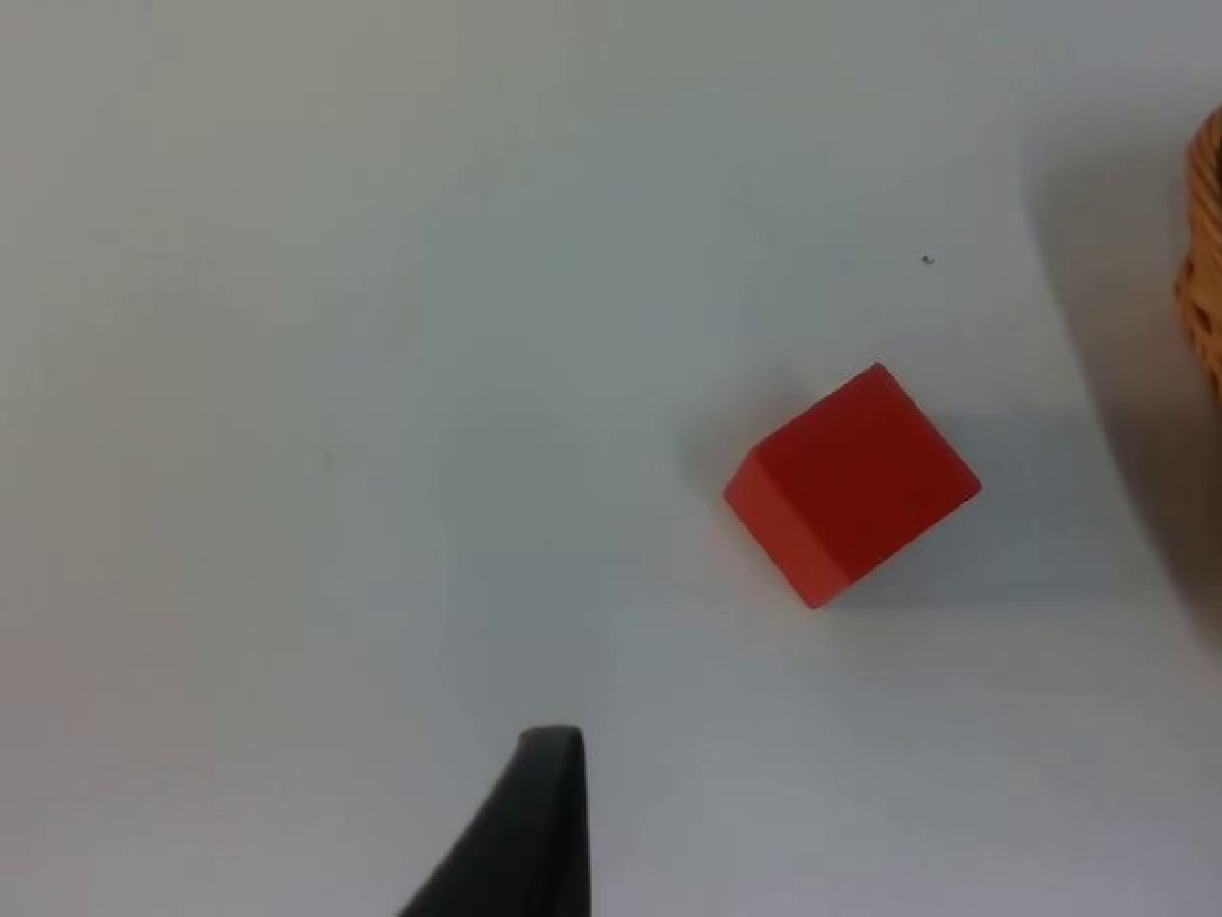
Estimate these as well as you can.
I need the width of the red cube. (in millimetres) 65 mm.
